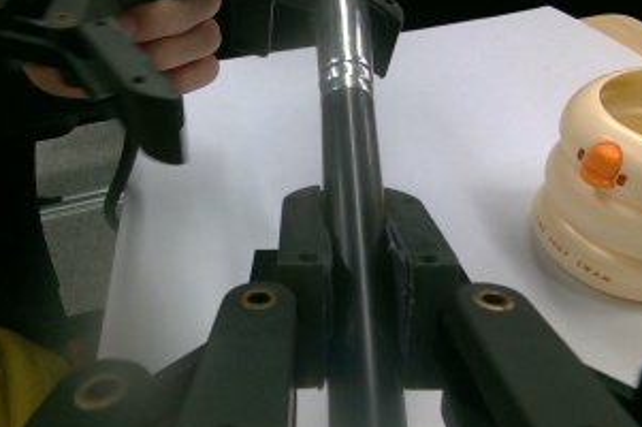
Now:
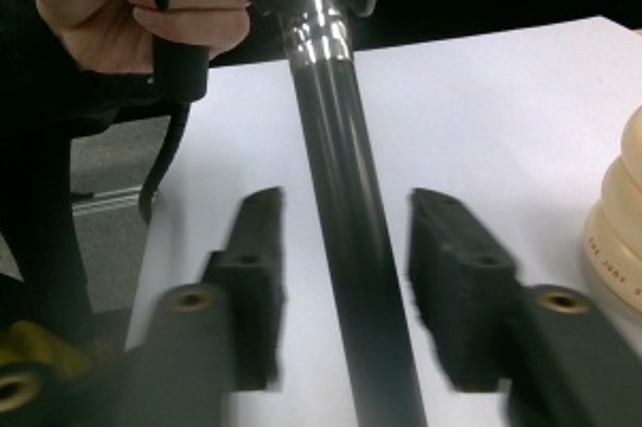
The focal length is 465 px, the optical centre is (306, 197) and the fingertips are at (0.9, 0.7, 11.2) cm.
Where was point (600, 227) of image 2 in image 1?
[545, 206]
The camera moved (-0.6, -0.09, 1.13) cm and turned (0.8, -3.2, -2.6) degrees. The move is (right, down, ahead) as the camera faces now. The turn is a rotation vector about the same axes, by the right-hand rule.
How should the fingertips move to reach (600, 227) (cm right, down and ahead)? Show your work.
Same point in image 1: (545, 206)
Lens distortion: small
Without the rotation = (545, 206) rotated by (-0.8, 3.2, 2.6) degrees = (578, 225)
Parallax in x = 578 - 600 = -22 px
Pixels from centre = 578 - 306 = 272 px
Depth = (focal length × move right - pixels from centre × move ahead) / parallax = (465 × (-0.6) - 272 × 1.13) / (-22) = (-279 - 307.36) / (-22) = -586.36 / (-22) = 26.7 cm
Right of the camera ≈ 17.1 cm
Down from the camera ≈ 1.7 cm
From the fingertips = (right, down, depth) - fingertips = (17.1, 1.7, 26.7) - (0.9, 0.7, 11.2) = (16.2, 1.0, 15.5) cm
Between the fingers? no
